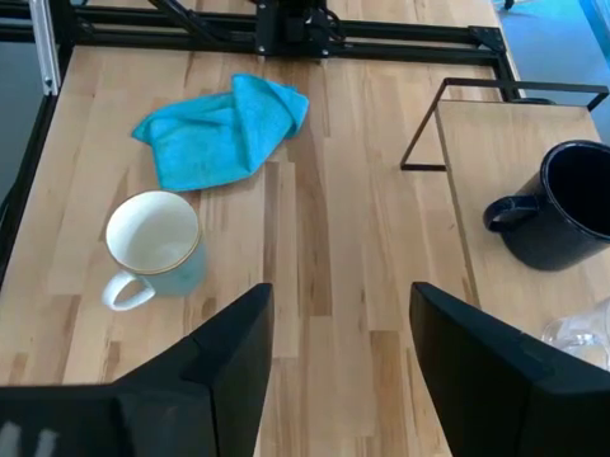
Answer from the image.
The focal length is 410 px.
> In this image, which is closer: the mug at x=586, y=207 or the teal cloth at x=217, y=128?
the mug
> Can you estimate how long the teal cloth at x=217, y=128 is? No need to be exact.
25 centimetres
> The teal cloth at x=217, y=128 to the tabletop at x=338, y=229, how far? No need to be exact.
23 centimetres
